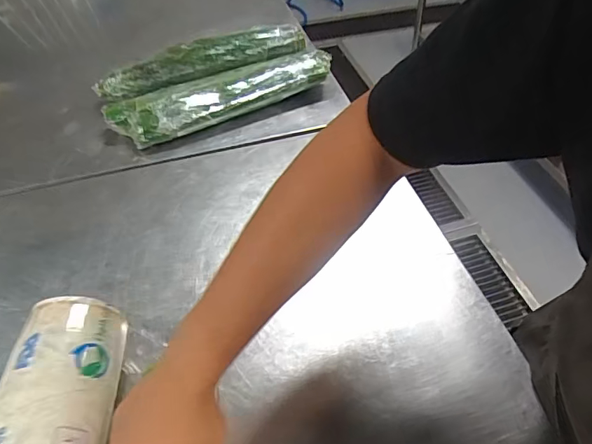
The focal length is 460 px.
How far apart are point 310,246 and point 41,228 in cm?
43.1

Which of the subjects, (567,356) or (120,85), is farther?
(120,85)

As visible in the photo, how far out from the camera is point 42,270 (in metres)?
0.590

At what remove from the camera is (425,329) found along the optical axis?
50.5cm

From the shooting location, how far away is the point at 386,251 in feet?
1.849

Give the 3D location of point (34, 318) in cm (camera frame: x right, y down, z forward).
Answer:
(-23.9, 8.8, 43.9)

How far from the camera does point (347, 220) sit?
1.295 ft

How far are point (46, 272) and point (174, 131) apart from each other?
0.271 meters

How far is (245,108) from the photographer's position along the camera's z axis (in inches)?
29.81

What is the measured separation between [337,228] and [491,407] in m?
0.242

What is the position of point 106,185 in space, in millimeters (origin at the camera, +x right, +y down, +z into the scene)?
(-271, -53, 682)

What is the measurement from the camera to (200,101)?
739mm

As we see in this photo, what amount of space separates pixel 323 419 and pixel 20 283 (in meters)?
0.395

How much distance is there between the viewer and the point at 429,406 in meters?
0.451

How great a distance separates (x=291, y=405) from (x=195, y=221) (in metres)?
0.281

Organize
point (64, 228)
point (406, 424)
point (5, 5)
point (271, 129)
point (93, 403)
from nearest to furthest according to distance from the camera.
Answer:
point (93, 403), point (406, 424), point (64, 228), point (271, 129), point (5, 5)

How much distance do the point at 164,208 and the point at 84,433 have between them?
1.064 feet

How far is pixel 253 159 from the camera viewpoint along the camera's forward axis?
2.313ft

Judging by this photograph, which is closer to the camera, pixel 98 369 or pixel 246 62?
pixel 98 369

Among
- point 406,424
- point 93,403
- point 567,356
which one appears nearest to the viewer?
point 567,356

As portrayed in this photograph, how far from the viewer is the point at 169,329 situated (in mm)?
523

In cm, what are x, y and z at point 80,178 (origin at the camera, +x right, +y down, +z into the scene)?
(-31.6, -6.3, 70.0)
